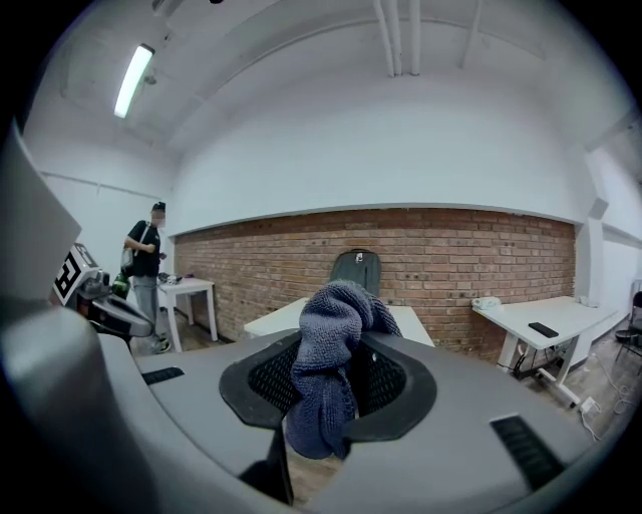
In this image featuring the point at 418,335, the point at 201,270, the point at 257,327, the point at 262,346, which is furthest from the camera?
the point at 201,270

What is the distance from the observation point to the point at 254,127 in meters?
1.301

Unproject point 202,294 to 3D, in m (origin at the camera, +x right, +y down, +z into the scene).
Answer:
(-1.721, 0.537, 1.712)

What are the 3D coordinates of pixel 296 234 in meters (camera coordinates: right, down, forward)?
(-0.255, -0.174, 1.228)

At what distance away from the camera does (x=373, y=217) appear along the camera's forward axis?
1.025 meters

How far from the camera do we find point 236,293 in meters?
1.459

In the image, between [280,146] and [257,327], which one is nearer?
[257,327]

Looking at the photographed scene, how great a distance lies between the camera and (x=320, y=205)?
3.315 ft

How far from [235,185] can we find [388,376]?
1.783 m

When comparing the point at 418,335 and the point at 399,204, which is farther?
the point at 399,204

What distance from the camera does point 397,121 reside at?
830mm

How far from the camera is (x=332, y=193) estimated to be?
98.2 centimetres

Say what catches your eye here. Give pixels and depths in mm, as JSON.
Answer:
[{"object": "cloth", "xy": [336, 352], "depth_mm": 79}, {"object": "backpack", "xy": [356, 272], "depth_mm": 873}]

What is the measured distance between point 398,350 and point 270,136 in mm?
1765

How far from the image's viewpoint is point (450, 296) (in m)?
0.827

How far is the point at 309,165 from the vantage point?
104.8cm

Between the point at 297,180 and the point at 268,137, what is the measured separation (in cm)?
69.4

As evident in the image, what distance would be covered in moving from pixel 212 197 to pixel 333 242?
5.162 feet
